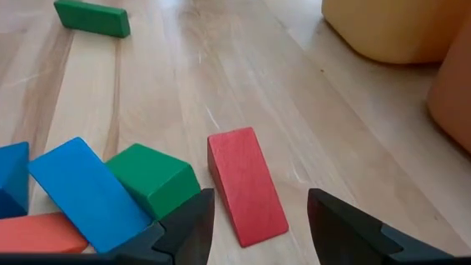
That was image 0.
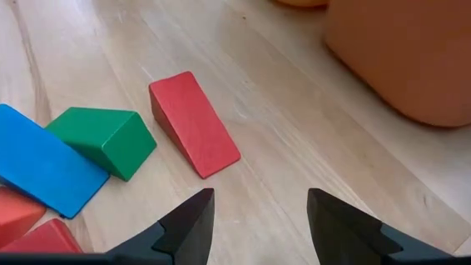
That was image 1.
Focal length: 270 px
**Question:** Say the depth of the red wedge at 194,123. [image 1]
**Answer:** 16.1 centimetres

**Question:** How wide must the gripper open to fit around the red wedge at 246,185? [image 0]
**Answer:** 3.0 centimetres

